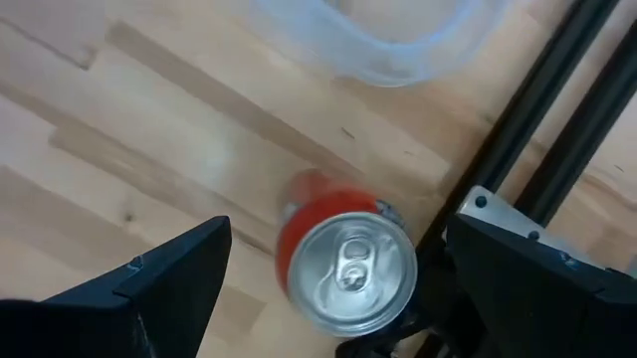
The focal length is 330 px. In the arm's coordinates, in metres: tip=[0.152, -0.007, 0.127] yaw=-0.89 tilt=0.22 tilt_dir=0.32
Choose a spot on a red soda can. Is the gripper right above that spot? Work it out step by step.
Red soda can: pixel (347, 264)
Spot straight below the gripper: (337, 215)
Error right in the image ≈ 0.004 m
Error up in the image ≈ -0.020 m
Image right, in the arm's axes = (cos(yaw), sin(yaw)) = (cos(-0.89), sin(-0.89)) = (0.629, -0.777)
Image up, in the arm's axes = (-sin(yaw), cos(yaw)) = (0.777, 0.629)
Move = error right × image right + error up × image up = 0.004 × (0.629, -0.777) + (-0.020) × (0.777, 0.629) = (-0.013, -0.016) m
Target = tip + move = (0.152, -0.007) + (-0.013, -0.016) = (0.139, -0.023) m
Length of the move = √((-0.013)² + (-0.016)²) = 0.021 m
Lined up (within 0.02 m)? 0.021 ≥ 0.02, so no
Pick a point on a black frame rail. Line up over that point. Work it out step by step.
Black frame rail: pixel (581, 132)
Spot straight below the gripper: (337, 215)
Error right in the image ≈ 0.210 m
Error up in the image ≈ 0.033 m
Image right, in the arm's axes = (cos(yaw), sin(yaw)) = (cos(-0.89), sin(-0.89)) = (0.629, -0.777)
Image up, in the arm's axes = (-sin(yaw), cos(yaw)) = (0.777, 0.629)
Move = error right × image right + error up × image up = 0.210 × (0.629, -0.777) + 0.033 × (0.777, 0.629) = (0.158, -0.142) m
Target = tip + move = (0.152, -0.007) + (0.158, -0.142) = (0.310, -0.149) m
Length of the move = √(0.158² + (-0.142)²) = 0.212 m
Lined up already (within 0.02 m)? 0.212 ≥ 0.02, so no
